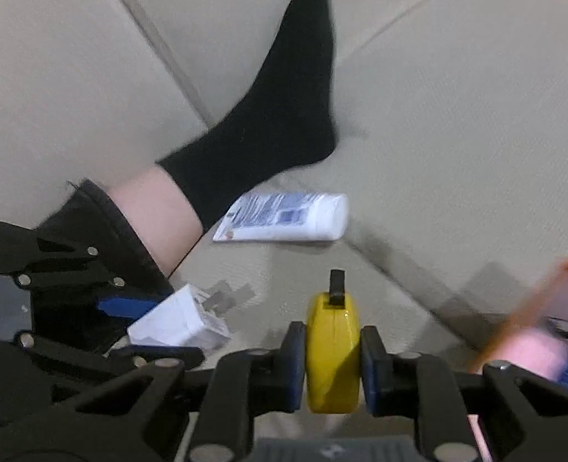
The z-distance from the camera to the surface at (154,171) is 36.1 centimeters.
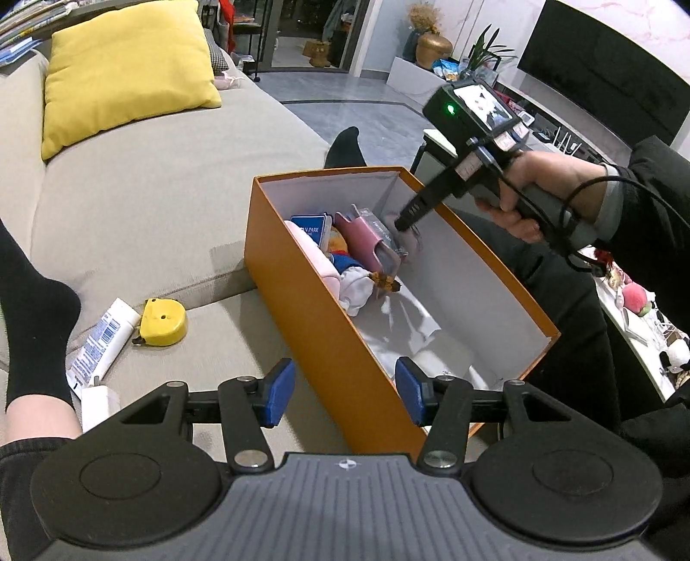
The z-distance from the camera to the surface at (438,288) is 40.6 centimeters.
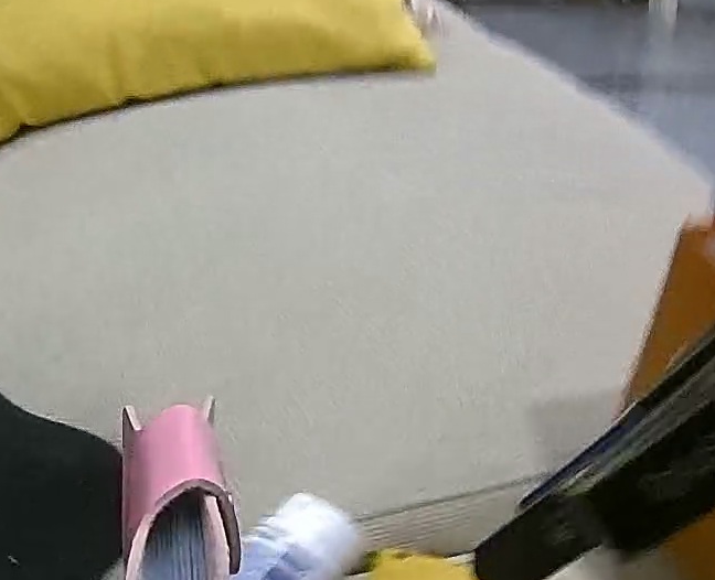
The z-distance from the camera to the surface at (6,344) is 45.0 centimeters.
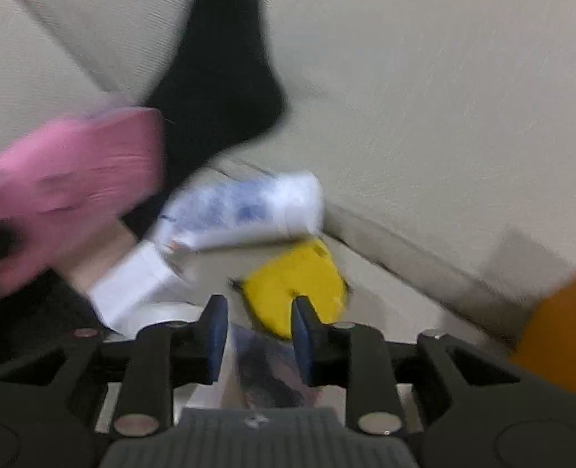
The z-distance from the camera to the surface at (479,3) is 29.0 centimeters.
